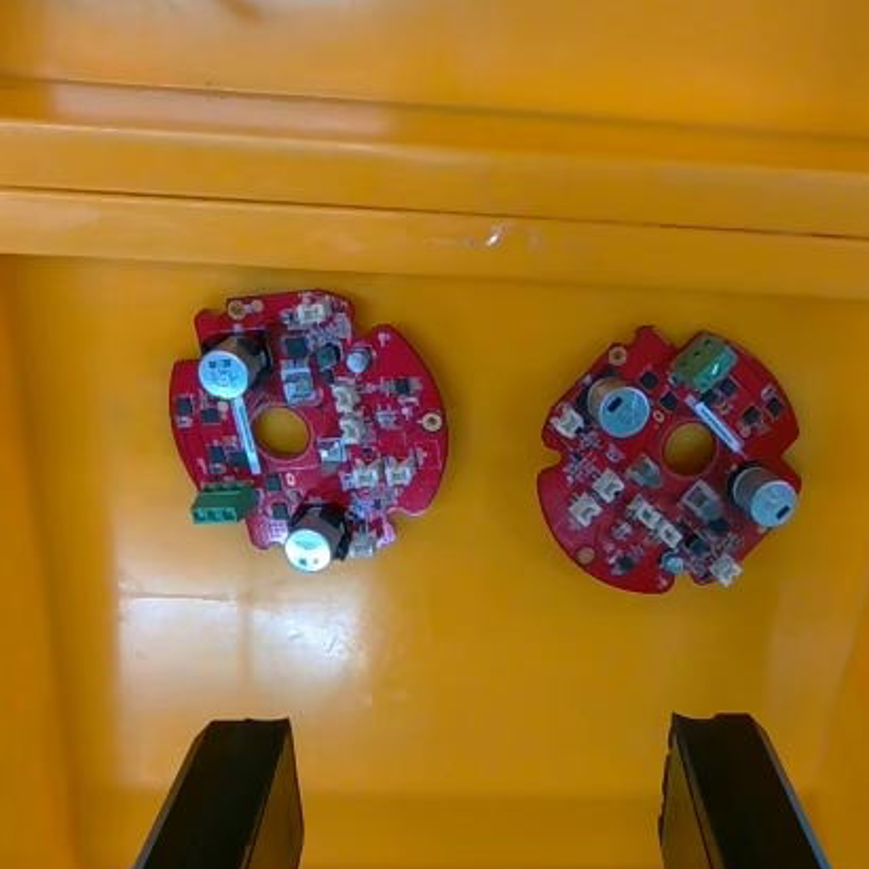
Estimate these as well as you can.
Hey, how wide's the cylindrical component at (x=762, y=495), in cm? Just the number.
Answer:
1.5
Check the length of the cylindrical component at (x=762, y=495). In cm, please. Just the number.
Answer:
2.1
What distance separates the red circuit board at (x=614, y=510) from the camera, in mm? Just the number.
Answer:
276
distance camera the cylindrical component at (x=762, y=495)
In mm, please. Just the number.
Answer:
269
